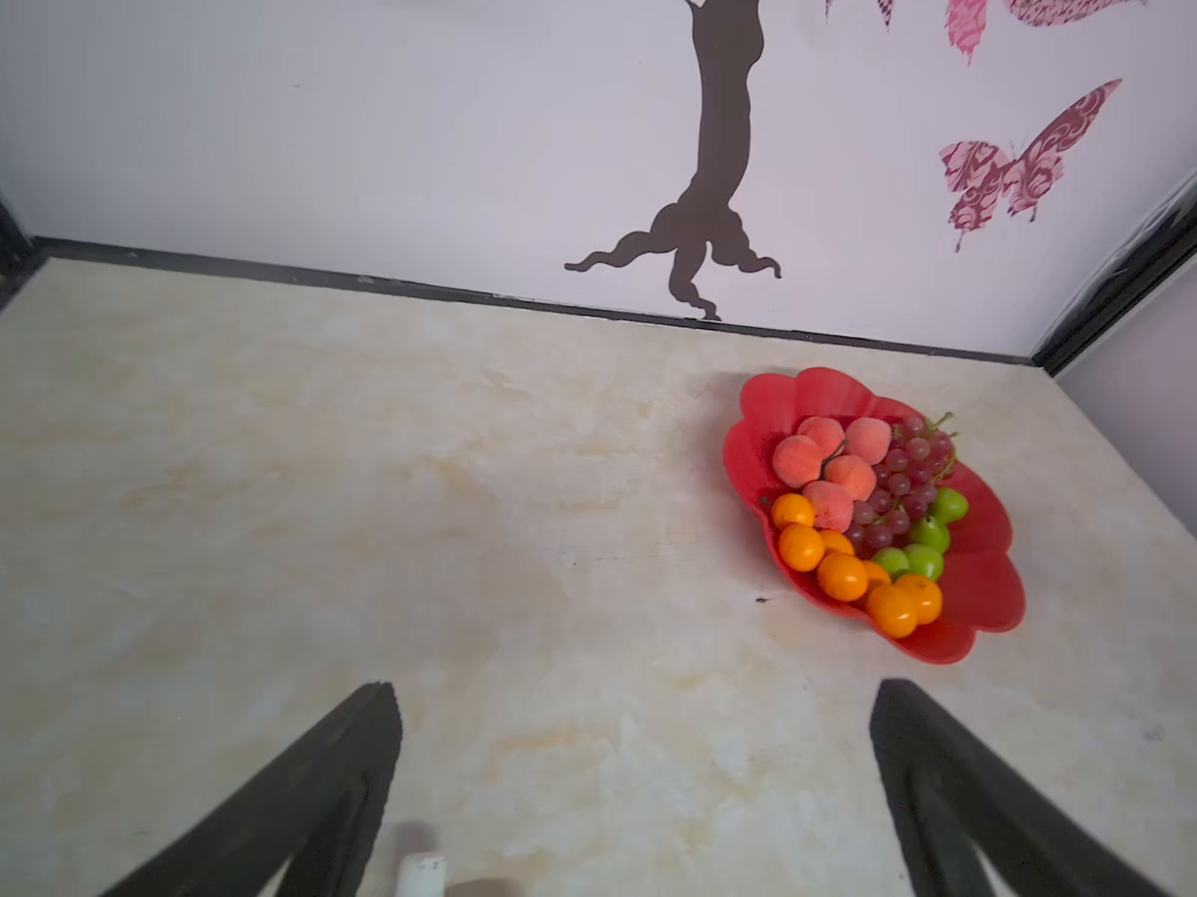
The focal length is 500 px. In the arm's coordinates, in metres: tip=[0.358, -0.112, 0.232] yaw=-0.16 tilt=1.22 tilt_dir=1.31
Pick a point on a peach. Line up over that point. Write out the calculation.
Peach: at (830, 499)
Going straight down, the gripper lands at: (513, 843)
Offset right in the image ≈ 0.216 m
Offset up in the image ≈ 0.202 m
Image right, in the arm's axes = (cos(yaw), sin(yaw)) = (cos(-0.16), sin(-0.16)) = (0.987, -0.159)
Image up, in the arm's axes = (-sin(yaw), cos(yaw)) = (0.159, 0.987)
Move = offset right × image right + offset up × image up = 0.216 × (0.987, -0.159) + 0.202 × (0.159, 0.987) = (0.245, 0.165) m
New position = tip + move = (0.358, -0.112) + (0.245, 0.165) = (0.603, 0.053) m
Length of the move = √(0.245² + 0.165²) = 0.295 m
Lined up before the move (within 0.02 m)? 0.295 ≥ 0.02, so no
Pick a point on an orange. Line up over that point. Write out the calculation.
Orange: at (800, 543)
Going straight down, the gripper lands at: (513, 843)
Offset right in the image ≈ 0.181 m
Offset up in the image ≈ 0.162 m
Image right, in the arm's axes = (cos(yaw), sin(yaw)) = (cos(-0.16), sin(-0.16)) = (0.987, -0.159)
Image up, in the arm's axes = (-sin(yaw), cos(yaw)) = (0.159, 0.987)
Move = offset right × image right + offset up × image up = 0.181 × (0.987, -0.159) + 0.162 × (0.159, 0.987) = (0.204, 0.131) m
New position = tip + move = (0.358, -0.112) + (0.204, 0.131) = (0.562, 0.019) m
Length of the move = √(0.204² + 0.131²) = 0.242 m
Lined up before the move (within 0.02 m)? 0.242 ≥ 0.02, so no
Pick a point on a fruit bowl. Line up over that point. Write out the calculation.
Fruit bowl: at (979, 581)
Going straight down, the gripper lands at: (513, 843)
Offset right in the image ≈ 0.334 m
Offset up in the image ≈ 0.151 m
Image right, in the arm's axes = (cos(yaw), sin(yaw)) = (cos(-0.16), sin(-0.16)) = (0.987, -0.159)
Image up, in the arm's axes = (-sin(yaw), cos(yaw)) = (0.159, 0.987)
Move = offset right × image right + offset up × image up = 0.334 × (0.987, -0.159) + 0.151 × (0.159, 0.987) = (0.354, 0.096) m
New position = tip + move = (0.358, -0.112) + (0.354, 0.096) = (0.712, -0.016) m
Length of the move = √(0.354² + 0.096²) = 0.367 m
Lined up before the move (within 0.02 m)? 0.367 ≥ 0.02, so no
